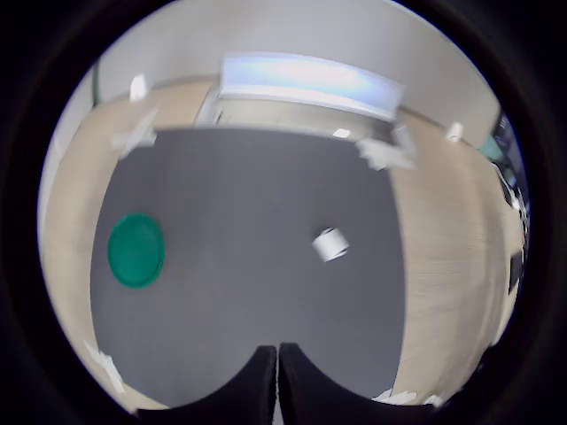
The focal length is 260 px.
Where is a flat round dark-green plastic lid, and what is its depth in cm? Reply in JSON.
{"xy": [135, 250], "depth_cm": 22.1}
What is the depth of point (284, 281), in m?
0.236
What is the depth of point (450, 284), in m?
0.259
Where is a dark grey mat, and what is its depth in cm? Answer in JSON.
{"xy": [238, 266], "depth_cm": 23.6}
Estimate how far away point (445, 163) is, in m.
0.359
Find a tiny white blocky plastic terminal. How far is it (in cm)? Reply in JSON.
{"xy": [331, 244], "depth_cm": 24.7}
